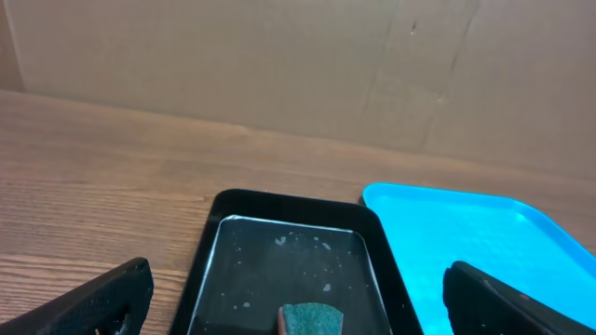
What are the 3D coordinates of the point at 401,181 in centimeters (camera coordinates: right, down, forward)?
(17.4, 2.3, 51.5)

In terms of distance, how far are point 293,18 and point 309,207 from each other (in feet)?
1.117

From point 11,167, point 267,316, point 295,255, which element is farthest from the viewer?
point 11,167

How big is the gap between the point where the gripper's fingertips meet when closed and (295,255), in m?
0.240

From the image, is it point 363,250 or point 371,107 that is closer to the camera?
point 363,250

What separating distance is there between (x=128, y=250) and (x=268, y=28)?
0.409 meters

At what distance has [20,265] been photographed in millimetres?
265

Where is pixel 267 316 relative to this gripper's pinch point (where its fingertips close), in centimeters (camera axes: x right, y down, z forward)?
(-2.7, 9.5, 16.6)

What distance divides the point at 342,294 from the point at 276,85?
0.401m

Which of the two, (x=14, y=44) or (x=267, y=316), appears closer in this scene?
(x=267, y=316)

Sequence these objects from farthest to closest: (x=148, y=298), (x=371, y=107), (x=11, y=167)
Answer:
(x=371, y=107), (x=11, y=167), (x=148, y=298)

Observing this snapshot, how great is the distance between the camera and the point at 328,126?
2.011ft

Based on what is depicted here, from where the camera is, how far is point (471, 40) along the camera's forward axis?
0.545 metres

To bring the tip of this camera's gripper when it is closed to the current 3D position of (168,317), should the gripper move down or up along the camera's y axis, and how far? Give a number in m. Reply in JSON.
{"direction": "down", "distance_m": 0.090}

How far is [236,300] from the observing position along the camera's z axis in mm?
269

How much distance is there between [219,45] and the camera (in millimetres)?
530

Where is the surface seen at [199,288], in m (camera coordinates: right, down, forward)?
(-0.090, 0.108, 0.270)

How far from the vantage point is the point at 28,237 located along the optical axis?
0.291 meters

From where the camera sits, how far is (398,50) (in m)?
0.548

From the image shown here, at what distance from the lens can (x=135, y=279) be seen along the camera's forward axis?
0.281 ft

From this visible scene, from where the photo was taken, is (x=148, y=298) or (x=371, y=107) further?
(x=371, y=107)

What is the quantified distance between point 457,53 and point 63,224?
649 mm

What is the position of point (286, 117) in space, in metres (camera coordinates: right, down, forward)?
(-0.027, -0.100, 0.601)

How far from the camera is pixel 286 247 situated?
1.098 ft

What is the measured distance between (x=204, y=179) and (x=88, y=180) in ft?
0.463

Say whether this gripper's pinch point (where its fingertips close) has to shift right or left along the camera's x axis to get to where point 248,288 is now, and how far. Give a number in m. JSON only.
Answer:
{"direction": "left", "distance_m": 0.047}

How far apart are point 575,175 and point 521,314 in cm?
83.9
